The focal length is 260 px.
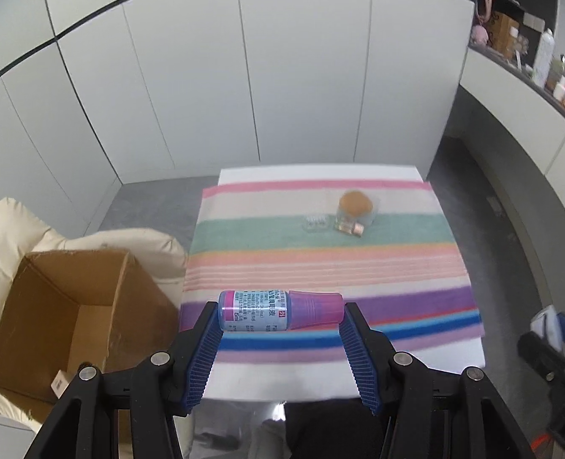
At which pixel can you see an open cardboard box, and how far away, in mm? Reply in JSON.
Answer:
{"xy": [70, 321], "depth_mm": 428}

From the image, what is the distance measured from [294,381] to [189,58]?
3.656ft

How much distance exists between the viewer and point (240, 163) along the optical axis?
4.212 ft

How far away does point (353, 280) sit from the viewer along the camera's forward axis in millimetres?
461

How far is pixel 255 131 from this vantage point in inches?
44.74

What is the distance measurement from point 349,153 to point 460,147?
1049 millimetres

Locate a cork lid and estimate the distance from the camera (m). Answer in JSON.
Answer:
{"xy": [355, 209], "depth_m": 0.512}

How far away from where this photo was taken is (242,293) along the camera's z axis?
115mm

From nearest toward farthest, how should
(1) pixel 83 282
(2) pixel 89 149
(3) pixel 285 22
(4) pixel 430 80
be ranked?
(1) pixel 83 282
(3) pixel 285 22
(4) pixel 430 80
(2) pixel 89 149

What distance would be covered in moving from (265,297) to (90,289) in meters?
0.486

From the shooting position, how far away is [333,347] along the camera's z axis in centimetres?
38.7

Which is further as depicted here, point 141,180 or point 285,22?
point 141,180

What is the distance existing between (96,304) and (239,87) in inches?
36.78

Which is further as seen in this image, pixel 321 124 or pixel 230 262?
pixel 321 124

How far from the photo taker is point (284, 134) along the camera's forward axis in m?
1.141

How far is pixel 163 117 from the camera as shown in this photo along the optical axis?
41.64 inches

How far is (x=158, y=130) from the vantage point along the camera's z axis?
111.3 cm

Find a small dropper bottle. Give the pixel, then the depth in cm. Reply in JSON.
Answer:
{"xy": [279, 310], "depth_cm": 10.7}

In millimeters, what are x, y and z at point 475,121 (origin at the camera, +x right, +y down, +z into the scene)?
(1373, -794, 1358)

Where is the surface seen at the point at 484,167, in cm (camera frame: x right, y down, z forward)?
(136.4, -44.4, 132.8)
